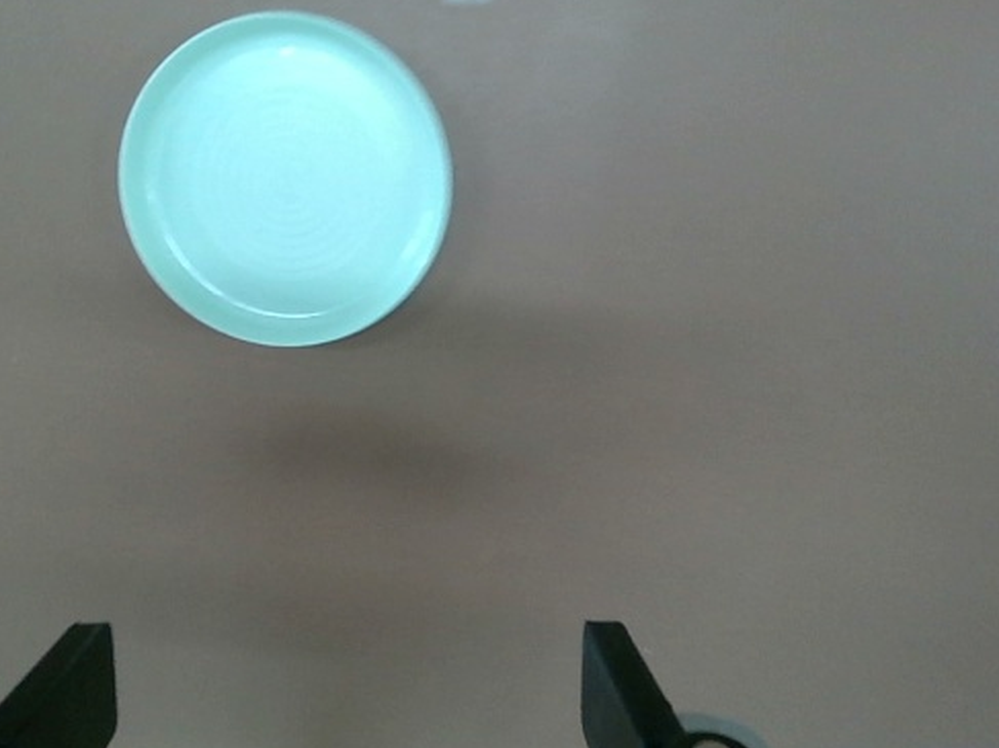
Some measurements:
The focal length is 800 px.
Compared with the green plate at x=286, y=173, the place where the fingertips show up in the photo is lower.
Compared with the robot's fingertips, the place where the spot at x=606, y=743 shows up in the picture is lower.
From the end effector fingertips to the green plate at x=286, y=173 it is 13 inches.
